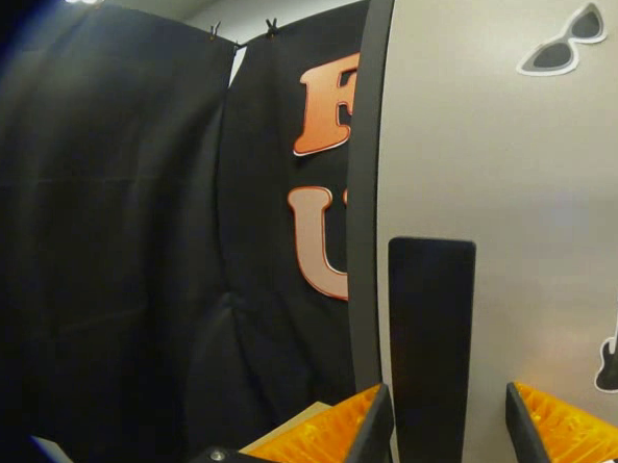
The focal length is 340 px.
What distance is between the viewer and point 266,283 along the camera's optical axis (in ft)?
3.21

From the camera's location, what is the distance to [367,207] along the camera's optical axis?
14.1cm

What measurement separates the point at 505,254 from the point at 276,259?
859 mm

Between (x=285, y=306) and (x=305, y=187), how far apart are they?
37.5 centimetres

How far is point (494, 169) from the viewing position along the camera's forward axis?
0.368 ft

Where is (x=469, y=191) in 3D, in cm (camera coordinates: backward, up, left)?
(-11.8, 1.8, -6.0)

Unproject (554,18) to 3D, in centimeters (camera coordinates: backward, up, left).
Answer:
(-9.2, 11.2, -9.0)

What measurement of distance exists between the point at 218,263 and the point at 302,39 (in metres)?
0.81

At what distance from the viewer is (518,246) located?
10.7 centimetres

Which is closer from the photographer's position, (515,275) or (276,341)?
(515,275)

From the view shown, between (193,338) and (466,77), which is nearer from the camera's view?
(466,77)

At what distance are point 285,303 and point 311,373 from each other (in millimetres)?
245

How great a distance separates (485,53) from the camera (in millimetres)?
112

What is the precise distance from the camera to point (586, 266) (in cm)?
9.2

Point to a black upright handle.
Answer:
(430, 328)

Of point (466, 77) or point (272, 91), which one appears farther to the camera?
point (272, 91)

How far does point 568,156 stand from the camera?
95 millimetres

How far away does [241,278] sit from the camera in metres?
1.03
